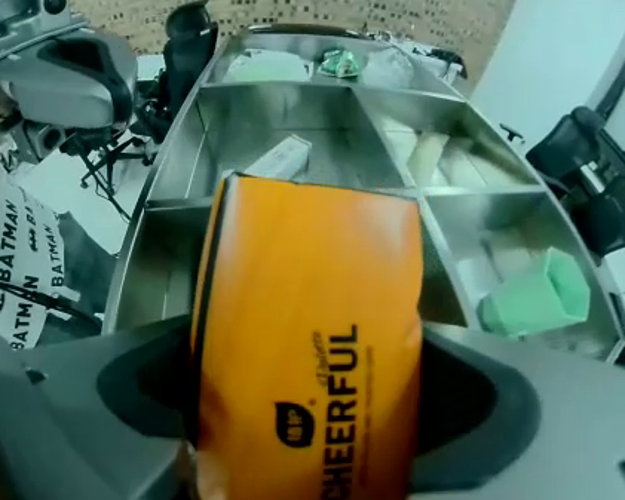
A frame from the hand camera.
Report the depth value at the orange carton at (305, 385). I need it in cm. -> roughly 8.0 cm
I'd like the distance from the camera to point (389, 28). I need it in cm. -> roughly 141.4 cm
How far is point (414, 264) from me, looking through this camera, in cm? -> roughly 8.8 cm
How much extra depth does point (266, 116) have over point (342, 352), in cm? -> roughly 21.1 cm
